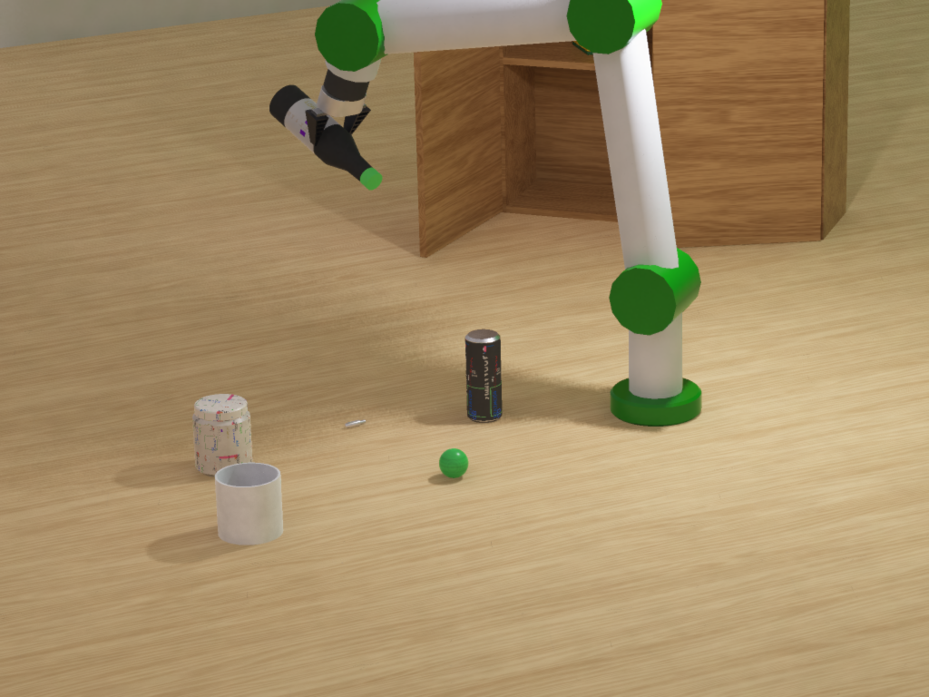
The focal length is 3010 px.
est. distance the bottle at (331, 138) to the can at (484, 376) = 0.44 m.
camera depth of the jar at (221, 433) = 4.33 m.
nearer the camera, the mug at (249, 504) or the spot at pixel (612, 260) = The mug at (249, 504).
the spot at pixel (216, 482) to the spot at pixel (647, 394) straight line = 0.74 m.
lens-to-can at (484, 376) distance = 4.51 m.
